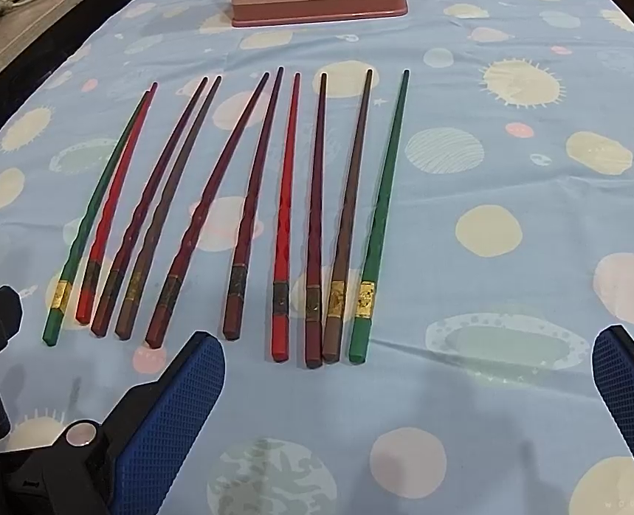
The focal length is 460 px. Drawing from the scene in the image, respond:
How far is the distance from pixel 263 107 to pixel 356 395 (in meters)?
0.229

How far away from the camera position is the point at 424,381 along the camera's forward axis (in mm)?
188

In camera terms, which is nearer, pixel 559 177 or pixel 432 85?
pixel 559 177

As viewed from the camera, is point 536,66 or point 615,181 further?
point 536,66

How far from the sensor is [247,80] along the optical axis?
36.0 centimetres

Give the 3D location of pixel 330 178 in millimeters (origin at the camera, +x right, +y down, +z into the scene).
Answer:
(8, -47, 273)

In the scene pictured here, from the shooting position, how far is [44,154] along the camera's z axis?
342 mm

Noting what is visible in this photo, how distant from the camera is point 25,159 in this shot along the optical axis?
1.128 ft

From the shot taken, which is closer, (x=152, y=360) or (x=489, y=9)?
(x=152, y=360)

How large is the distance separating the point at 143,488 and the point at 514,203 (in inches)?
9.15

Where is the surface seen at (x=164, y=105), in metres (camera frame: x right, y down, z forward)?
(-0.132, -0.122, 0.355)

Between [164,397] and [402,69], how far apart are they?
12.70 inches

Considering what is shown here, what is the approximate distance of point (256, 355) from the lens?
20.8 cm

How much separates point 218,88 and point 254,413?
270 millimetres

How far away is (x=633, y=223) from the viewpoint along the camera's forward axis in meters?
0.217

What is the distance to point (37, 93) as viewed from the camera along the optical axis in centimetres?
42.4

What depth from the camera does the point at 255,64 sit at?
374 mm
